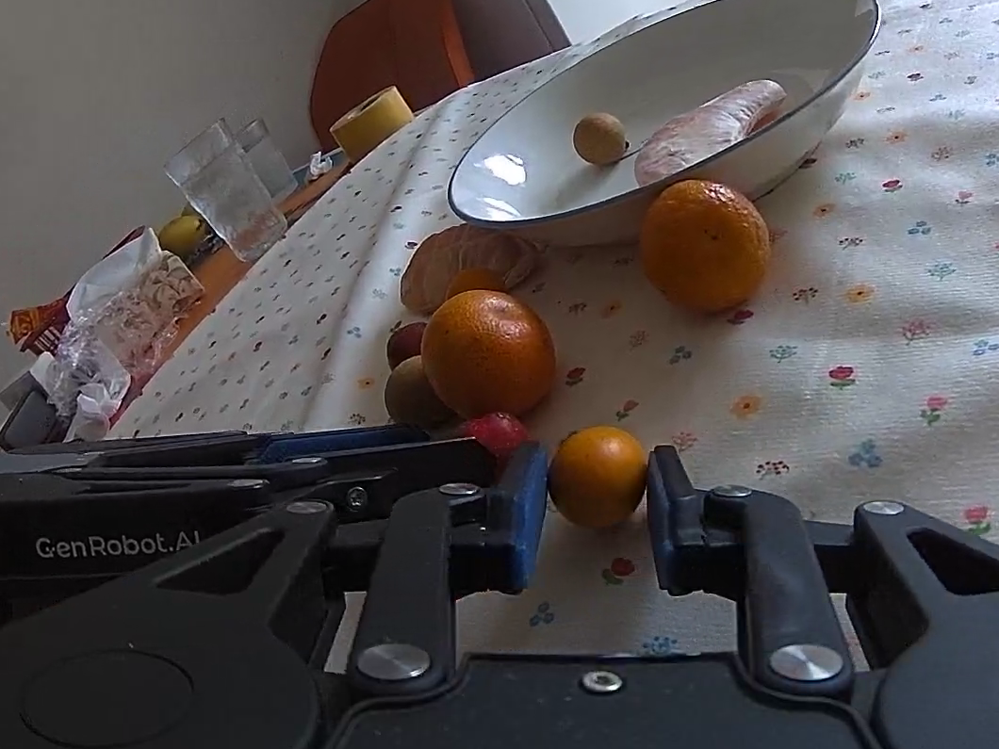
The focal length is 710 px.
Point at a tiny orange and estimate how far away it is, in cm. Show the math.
Location: (597, 475)
Endpoints: (590, 528), (604, 425)
Size in pixels = √((604 − 590)² + (528 − 425)²) = 104 px
Real size ≈ 2.0 cm
Depth = focal length × real size / size in pixels = 710 × 2.0 / 104 = 13.7 cm
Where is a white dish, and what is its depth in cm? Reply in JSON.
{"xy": [817, 46], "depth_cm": 29.0}
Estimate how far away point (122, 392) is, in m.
0.490
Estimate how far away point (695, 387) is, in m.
0.190
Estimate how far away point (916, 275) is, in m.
0.180
